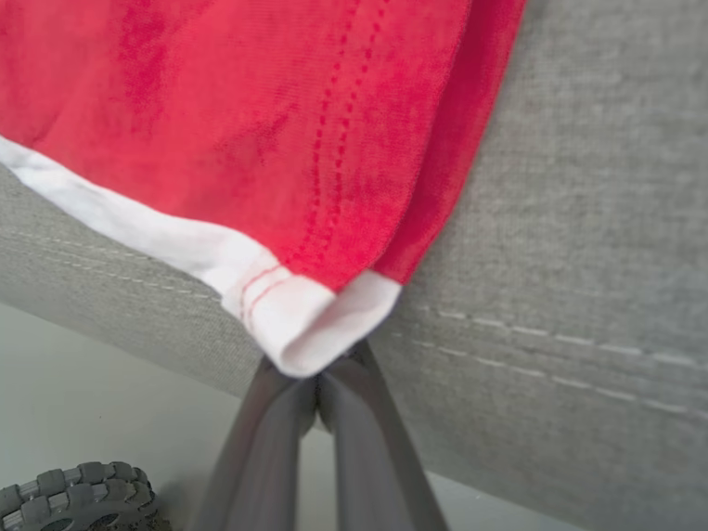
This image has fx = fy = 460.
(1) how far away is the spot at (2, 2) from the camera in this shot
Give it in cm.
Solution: Roughly 11 centimetres.
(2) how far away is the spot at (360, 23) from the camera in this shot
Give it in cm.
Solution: Roughly 8 centimetres.
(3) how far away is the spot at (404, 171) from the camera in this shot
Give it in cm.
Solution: Roughly 8 centimetres.
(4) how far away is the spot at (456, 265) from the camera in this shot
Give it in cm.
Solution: Roughly 9 centimetres.
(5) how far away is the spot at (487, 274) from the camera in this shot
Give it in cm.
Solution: Roughly 8 centimetres.
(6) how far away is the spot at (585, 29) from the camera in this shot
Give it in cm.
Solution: Roughly 7 centimetres.
